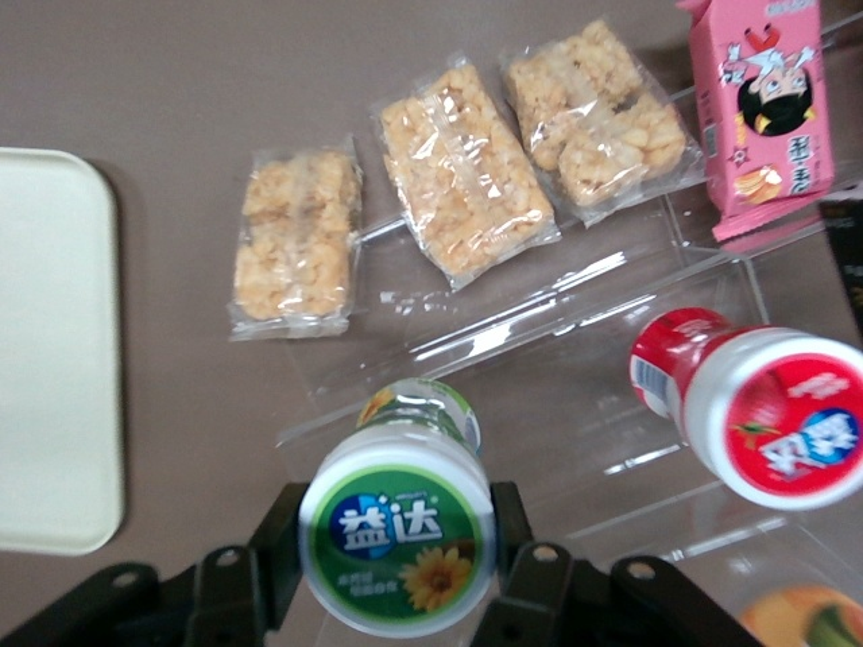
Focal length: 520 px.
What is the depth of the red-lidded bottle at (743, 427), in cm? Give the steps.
Real span ≈ 5.2 cm
Endpoints: (729, 487), (768, 326)
Span in pixels = sqrt((768 - 729)^2 + (487 - 326)^2) = 166 px
Depth = focal length * real span / span in pixels = 520 * 5.2 / 166 = 16.3 cm
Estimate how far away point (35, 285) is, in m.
0.34
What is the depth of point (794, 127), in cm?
23.8
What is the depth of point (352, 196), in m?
0.30
